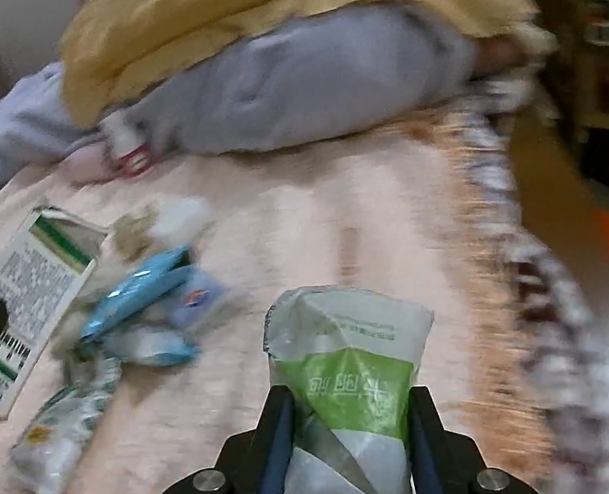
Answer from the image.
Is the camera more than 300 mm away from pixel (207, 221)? yes
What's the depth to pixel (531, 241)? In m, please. roughly 0.256 m
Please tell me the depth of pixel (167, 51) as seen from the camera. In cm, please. roughly 50.1 cm
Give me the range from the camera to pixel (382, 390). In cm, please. roughly 10.0 cm
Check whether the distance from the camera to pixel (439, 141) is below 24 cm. no
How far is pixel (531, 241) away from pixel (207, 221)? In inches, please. roughly 12.0 in
